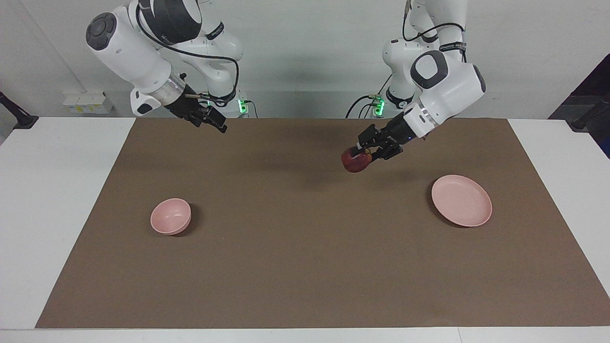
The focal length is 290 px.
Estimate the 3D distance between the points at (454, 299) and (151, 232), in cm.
92.7
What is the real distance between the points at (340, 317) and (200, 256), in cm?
44.5
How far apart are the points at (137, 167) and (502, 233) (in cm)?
128.1
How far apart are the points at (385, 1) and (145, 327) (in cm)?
166.8
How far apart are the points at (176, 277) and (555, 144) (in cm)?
148.2
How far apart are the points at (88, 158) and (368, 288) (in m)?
1.10
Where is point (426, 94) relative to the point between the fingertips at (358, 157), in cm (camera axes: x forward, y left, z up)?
-14.1, -13.7, 14.6
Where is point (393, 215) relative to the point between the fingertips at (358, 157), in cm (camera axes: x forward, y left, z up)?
13.7, -14.3, -18.6
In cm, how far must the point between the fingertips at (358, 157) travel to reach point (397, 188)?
28.7
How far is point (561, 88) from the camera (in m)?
1.92
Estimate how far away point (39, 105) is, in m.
1.95
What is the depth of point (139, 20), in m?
0.55
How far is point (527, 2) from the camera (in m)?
1.49
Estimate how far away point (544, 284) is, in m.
0.86
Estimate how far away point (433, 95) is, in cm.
68.1
